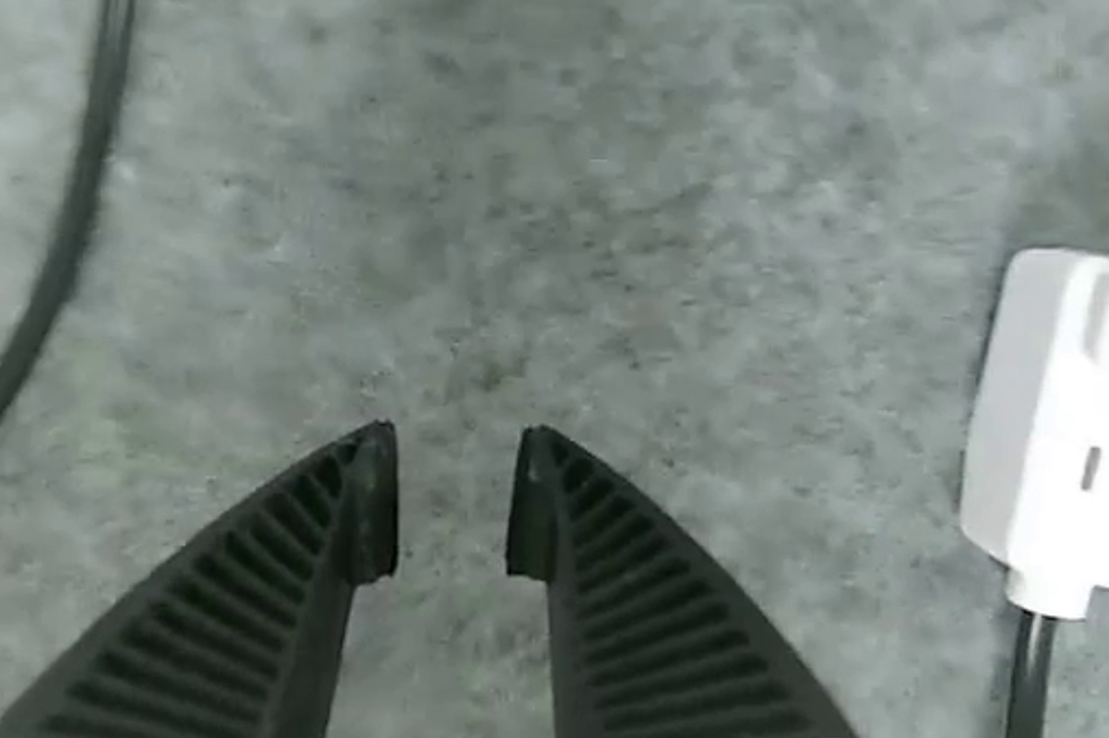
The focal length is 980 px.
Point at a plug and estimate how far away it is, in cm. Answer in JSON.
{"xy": [1064, 455], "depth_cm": 14.8}
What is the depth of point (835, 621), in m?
0.169
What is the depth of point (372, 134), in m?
0.165
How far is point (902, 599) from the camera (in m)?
0.169
